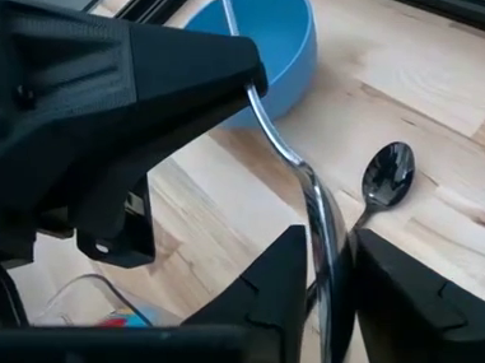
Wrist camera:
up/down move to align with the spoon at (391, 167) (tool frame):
0.050 m down
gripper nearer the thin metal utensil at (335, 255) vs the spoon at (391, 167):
thin metal utensil
